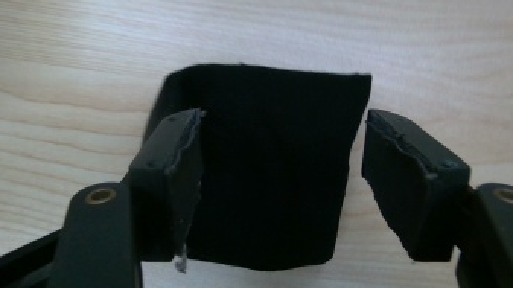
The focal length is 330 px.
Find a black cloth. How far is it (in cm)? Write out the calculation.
Position in the image: (282, 119)
Endpoints: (246, 265), (261, 68)
Size in pixels = sqrt((261 - 246)^2 + (265 - 68)^2) = 198 px
True size ≈ 9.6 cm
Distance from the camera = focal length * true size / size in pixels = 330 * 9.6 / 198 = 16.0 cm
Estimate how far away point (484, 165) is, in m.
0.162
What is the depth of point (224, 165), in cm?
16.1
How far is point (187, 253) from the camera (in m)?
0.161
